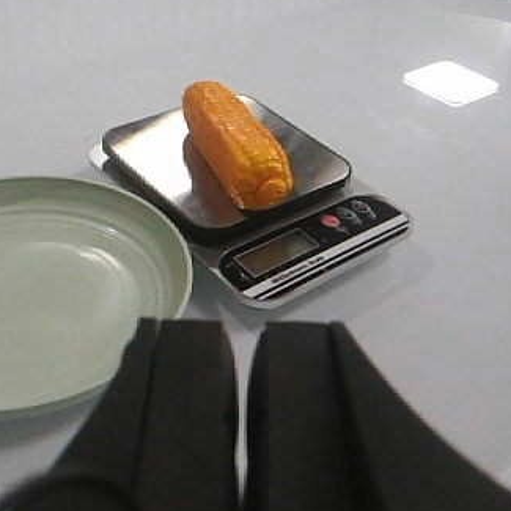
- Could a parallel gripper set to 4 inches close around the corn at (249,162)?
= yes
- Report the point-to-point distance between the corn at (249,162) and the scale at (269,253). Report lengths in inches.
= 2.3
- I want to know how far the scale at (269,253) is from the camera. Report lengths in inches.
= 18.9
